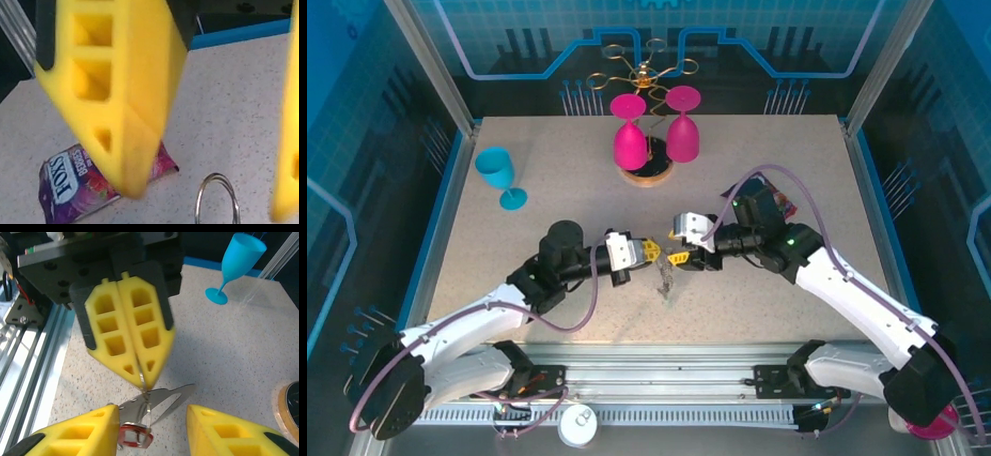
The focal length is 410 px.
Looking at this photo, would you say the purple packet at x=78, y=185 is nearer to the camera than the spot at x=34, y=87?
[a] Yes
[b] No
a
Roughly how far is the spot at x=182, y=212 from the purple packet at x=78, y=185 in the actual scene?
[a] 43.8cm
[b] 12.7cm
[c] 23.6cm
b
How far does the spot at x=225, y=18 sit from the spot at x=74, y=187?
[a] 21.9cm
[b] 41.0cm
[c] 11.7cm
[d] 6.3cm
b
The spot at x=261, y=1 is it farther from camera than the spot at x=242, y=165?
[a] Yes
[b] No
b
How far does the camera sit from the spot at x=225, y=18?
[a] 136.2cm
[b] 71.6cm
[c] 19.8cm
[d] 37.6cm
b
How far away does the spot at x=74, y=187 sit from the point where this was shot?
[a] 46.9cm
[b] 30.3cm
a
In this photo, does the spot at x=176, y=219 lie less than 90cm from the point the shot was taken from?
[a] No
[b] Yes
b
